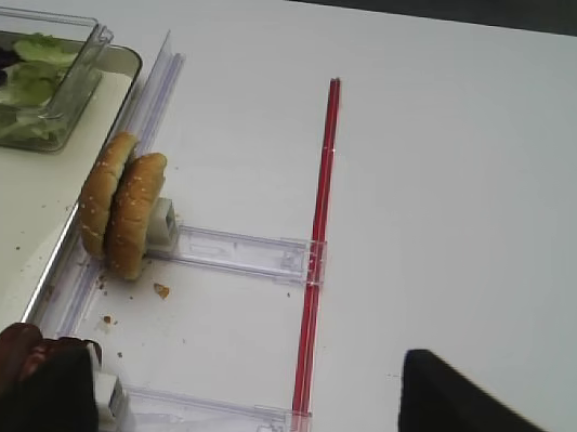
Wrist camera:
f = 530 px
(1) What lateral offset do the fingertips have to make up to be aligned with the meat patties seen at (9,363)? Answer in a sentence.
Solution: The lateral shift required before the jaws line up with the meat patties seen at (9,363) is 0.122 m left.
(2) Still short of the meat patties seen at (9,363) after the jaws advance 0.3 m straight ahead?
Solution: no
